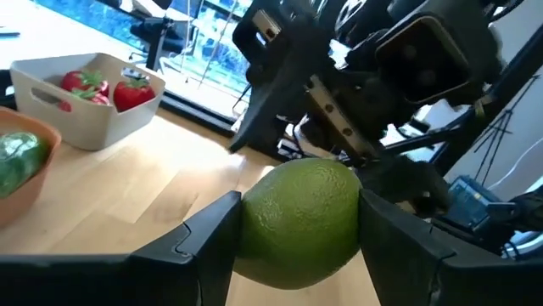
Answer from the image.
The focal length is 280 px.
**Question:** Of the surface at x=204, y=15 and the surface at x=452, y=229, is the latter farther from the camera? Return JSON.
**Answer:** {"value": false}

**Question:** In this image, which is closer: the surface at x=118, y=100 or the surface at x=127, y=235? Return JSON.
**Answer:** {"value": "surface at x=127, y=235"}

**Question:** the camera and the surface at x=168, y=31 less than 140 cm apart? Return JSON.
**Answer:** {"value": false}

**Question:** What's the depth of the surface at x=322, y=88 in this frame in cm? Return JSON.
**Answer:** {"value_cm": 17.6}

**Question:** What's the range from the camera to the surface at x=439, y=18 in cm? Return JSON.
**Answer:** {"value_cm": 13.8}

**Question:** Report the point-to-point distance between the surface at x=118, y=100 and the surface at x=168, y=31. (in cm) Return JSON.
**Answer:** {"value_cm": 203.5}

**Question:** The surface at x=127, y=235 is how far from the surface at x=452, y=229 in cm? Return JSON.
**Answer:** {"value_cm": 72.0}

